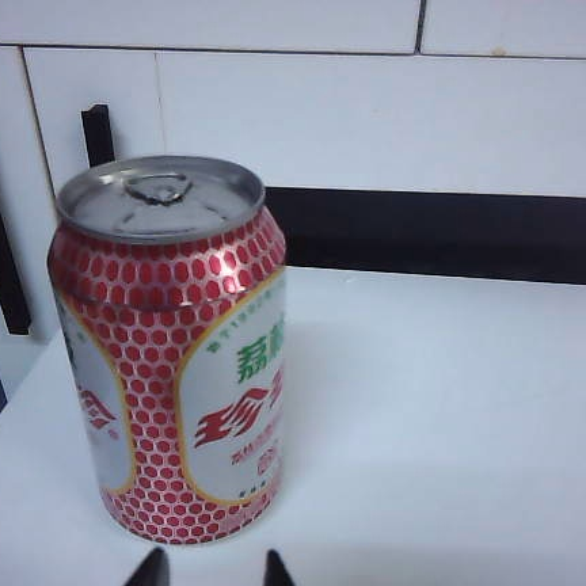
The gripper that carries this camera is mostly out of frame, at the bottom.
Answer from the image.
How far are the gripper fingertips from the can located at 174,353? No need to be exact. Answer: Approximately 3 in
